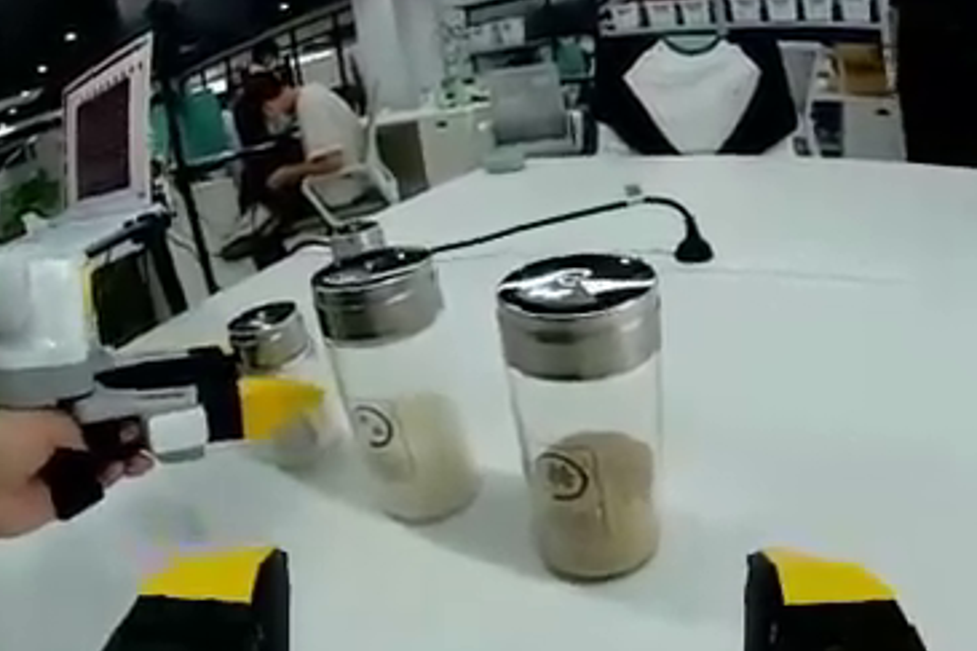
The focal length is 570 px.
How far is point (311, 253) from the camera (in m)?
0.74
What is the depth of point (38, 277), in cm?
18.6
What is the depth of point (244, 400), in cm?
25.1
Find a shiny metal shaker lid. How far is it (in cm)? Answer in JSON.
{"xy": [579, 317], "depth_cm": 16.2}
